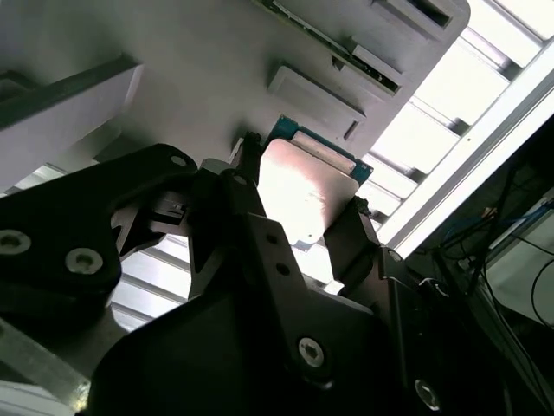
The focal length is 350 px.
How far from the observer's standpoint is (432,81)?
0.200m

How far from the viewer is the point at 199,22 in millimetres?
182

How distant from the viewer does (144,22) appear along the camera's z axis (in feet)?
0.601

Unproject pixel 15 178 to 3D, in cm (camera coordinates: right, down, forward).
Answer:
(-9.4, -1.0, 12.2)

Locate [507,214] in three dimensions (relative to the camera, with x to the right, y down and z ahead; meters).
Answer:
(0.777, 0.027, 1.139)

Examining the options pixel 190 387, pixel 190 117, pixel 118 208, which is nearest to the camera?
pixel 190 387

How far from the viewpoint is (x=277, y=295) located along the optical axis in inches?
2.75

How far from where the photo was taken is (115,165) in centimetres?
9.1

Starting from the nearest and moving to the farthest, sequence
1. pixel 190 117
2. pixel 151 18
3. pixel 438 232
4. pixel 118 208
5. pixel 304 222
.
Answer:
pixel 118 208 → pixel 304 222 → pixel 151 18 → pixel 190 117 → pixel 438 232

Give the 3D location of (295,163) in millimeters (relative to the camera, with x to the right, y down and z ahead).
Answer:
(8, -17, 136)

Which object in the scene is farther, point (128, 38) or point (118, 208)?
point (128, 38)

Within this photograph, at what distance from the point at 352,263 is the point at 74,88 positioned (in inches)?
5.25

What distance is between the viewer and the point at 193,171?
4.14 inches

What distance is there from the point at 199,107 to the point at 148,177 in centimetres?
12.5

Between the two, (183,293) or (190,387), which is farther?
(183,293)

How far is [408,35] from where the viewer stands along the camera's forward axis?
0.596 feet

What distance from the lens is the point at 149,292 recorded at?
11.85 inches

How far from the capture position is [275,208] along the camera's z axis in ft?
0.480

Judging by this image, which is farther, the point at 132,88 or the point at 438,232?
the point at 438,232

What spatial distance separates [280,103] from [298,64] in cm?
2.4

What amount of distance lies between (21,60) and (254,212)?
0.635 feet

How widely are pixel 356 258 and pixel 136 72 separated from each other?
0.518 ft

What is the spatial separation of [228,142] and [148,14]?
0.081 metres
